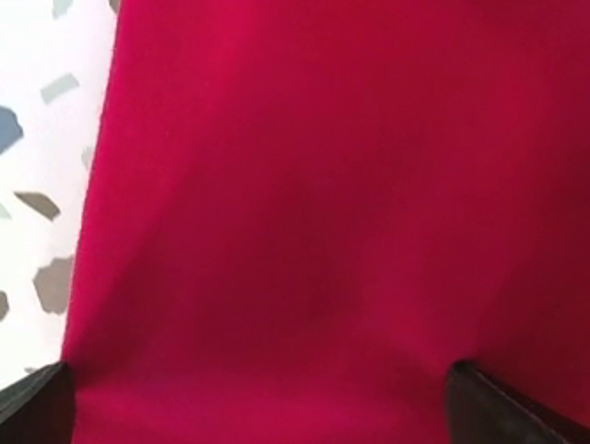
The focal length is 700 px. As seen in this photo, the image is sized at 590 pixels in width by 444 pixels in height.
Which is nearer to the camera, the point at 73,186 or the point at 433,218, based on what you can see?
the point at 433,218

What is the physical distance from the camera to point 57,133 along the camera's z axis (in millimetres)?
167

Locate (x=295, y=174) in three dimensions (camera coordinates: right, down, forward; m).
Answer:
(0.000, -0.009, 0.139)

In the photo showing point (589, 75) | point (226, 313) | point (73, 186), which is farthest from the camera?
point (73, 186)

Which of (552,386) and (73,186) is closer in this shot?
(552,386)

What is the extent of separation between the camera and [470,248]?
0.134 meters

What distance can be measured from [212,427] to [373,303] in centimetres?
4.6

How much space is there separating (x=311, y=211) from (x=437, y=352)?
3.8cm

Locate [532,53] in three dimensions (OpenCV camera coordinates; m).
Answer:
(0.041, -0.029, 0.125)

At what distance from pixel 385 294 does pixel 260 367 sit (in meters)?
0.031

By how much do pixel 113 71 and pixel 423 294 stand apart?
76 mm

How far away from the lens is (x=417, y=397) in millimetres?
144

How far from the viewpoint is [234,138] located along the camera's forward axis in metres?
0.139

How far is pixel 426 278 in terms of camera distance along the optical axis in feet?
0.450

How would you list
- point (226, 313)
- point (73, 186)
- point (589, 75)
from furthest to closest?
point (73, 186)
point (226, 313)
point (589, 75)

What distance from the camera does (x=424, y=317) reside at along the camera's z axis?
0.139 metres

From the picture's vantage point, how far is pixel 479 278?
135 millimetres

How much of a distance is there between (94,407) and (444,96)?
100 millimetres

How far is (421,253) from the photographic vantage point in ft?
0.448

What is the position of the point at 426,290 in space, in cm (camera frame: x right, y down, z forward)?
(2.6, 1.4, 13.8)

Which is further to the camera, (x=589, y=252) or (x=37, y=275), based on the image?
(x=37, y=275)

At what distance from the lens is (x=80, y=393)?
6.02 inches

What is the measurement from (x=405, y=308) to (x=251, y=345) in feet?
0.109
